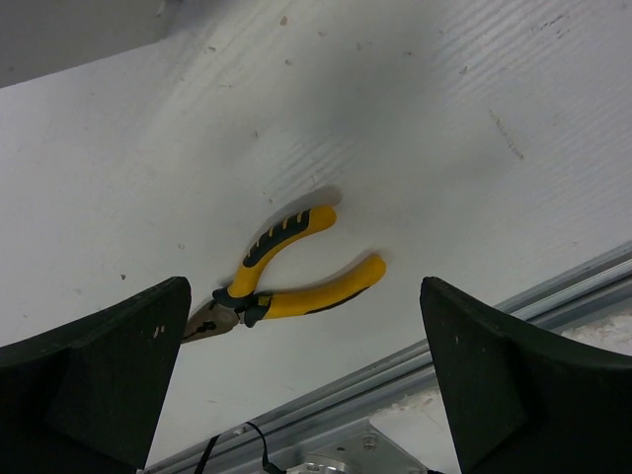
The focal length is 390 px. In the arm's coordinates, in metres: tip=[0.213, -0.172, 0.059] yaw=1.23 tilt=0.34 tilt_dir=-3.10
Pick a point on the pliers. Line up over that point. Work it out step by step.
Pliers: at (235, 303)
Going straight down, the gripper lands at: (322, 213)
Offset right in the image: about -0.054 m
Offset up in the image: about -0.066 m
Image right, in the arm's axes = (cos(yaw), sin(yaw)) = (cos(1.23), sin(1.23)) = (0.334, 0.942)
Image up, in the arm's axes = (-sin(yaw), cos(yaw)) = (-0.942, 0.334)
Move = offset right * image right + offset up * image up = -0.054 * (0.334, 0.942) + (-0.066) * (-0.942, 0.334) = (0.044, -0.073) m
Goal = tip + move = (0.213, -0.172) + (0.044, -0.073) = (0.257, -0.245) m
Distance to move = sqrt(0.044^2 + (-0.073)^2) = 0.085 m
Lined up before moving (within 0.02 m)? 0.085 >= 0.02, so no
